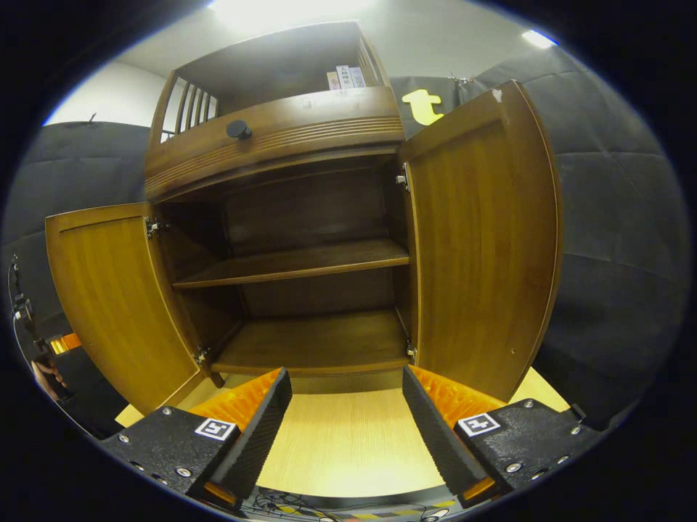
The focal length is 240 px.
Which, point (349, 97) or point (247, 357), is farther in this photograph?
point (247, 357)

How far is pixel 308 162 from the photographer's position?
14.30 inches

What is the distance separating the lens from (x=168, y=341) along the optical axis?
37.5 centimetres

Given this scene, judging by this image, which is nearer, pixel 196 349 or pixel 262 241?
pixel 196 349

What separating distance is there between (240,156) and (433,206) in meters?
0.345

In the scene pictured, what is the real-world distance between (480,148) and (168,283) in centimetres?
61.6

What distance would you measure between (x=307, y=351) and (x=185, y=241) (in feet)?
1.511

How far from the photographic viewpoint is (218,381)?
19.41 inches

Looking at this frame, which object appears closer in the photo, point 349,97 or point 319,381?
point 349,97

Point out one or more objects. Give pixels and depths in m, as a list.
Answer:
- shoe cabinet (284, 145): 0.348 m

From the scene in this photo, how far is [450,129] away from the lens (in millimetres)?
200

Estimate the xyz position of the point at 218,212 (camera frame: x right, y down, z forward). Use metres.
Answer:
(-0.436, -0.191, 0.682)

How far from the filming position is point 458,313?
0.909 feet

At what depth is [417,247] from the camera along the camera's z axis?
0.387 metres

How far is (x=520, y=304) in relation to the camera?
0.156 metres

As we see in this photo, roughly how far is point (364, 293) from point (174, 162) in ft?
2.313

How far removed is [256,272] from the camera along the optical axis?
460 mm

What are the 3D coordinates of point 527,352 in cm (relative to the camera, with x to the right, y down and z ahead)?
(15.4, 8.8, 14.0)
